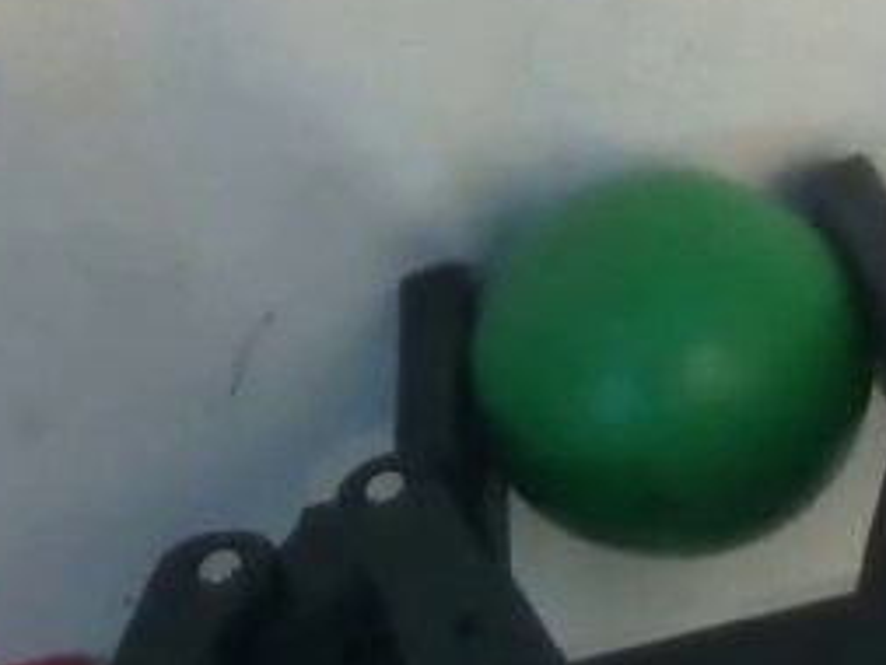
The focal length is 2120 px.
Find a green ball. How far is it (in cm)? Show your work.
Position in the image: (667, 362)
Edges: (491, 422), (850, 303)
Apparent span = √((850 − 491)² + (422 − 303)²) = 378 px
Actual span ≈ 4.0 cm
Depth = focal length × actual span / apparent span = 2120 × 4.0 / 378 = 22.4 cm
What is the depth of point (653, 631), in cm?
29.5
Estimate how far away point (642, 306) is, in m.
0.221
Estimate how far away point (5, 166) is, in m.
0.242
